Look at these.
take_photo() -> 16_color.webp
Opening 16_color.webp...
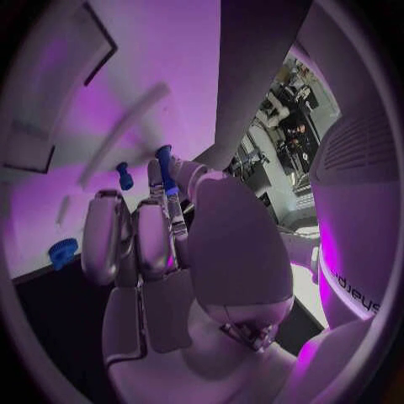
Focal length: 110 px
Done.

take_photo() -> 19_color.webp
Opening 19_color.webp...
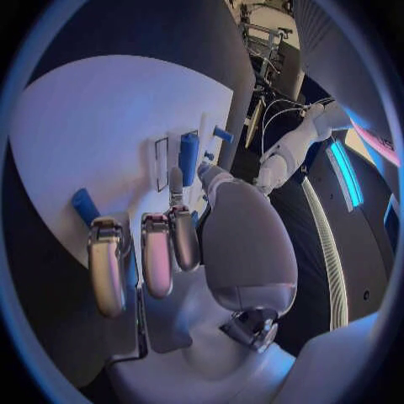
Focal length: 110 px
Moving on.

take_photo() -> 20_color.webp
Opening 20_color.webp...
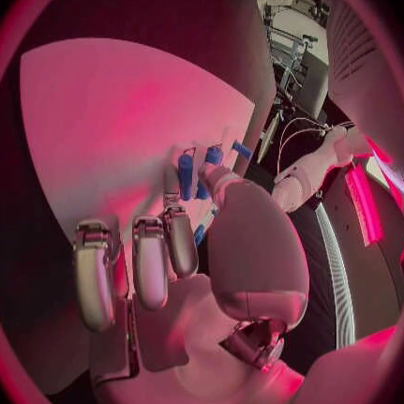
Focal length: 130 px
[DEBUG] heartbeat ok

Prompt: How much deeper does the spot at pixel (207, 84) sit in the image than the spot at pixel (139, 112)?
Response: Looks like 1.6 inches.

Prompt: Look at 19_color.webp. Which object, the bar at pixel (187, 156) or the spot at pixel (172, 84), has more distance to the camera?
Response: The bar at pixel (187, 156), I'd say.

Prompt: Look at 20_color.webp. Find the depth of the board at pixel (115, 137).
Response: Close to 2.7 inches.

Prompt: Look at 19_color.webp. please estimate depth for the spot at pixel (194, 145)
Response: Close to 5.4 inches.

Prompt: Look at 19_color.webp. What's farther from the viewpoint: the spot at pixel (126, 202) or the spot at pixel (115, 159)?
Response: I'd go with the spot at pixel (126, 202).

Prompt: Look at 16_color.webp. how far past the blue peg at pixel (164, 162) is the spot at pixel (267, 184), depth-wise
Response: About 50.5 inches further away.

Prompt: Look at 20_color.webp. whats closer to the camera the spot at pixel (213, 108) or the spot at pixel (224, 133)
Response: Closer: the spot at pixel (213, 108)

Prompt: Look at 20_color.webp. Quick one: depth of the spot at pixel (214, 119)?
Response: Depth: 6.3 inches.

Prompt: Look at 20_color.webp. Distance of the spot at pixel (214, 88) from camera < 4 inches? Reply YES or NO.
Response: NO

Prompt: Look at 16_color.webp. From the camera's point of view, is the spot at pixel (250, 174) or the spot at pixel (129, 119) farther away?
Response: The spot at pixel (250, 174) is the more distant one.

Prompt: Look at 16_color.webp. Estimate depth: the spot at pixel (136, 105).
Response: 2.5 inches, roughly.

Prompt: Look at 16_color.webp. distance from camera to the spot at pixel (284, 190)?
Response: Approximately 103.0 inches.

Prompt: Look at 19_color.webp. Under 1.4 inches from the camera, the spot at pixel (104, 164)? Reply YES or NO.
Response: NO

